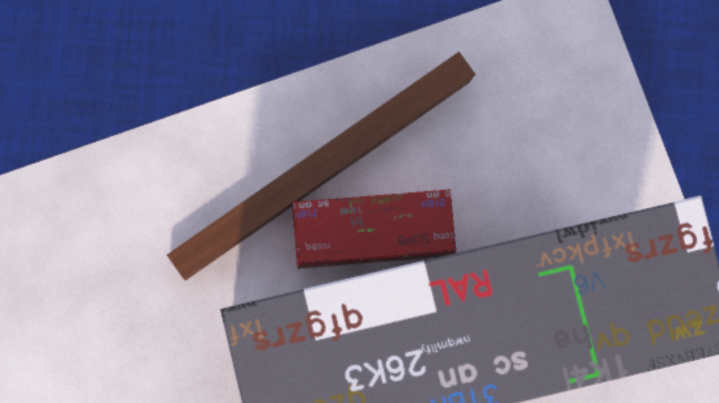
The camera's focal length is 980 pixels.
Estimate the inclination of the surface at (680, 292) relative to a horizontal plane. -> 0°
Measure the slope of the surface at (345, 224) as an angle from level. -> 0°
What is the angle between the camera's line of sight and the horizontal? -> 80°
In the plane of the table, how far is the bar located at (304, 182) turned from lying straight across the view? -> 36°
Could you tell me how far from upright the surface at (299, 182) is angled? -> 90°
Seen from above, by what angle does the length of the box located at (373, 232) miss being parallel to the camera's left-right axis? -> 5°
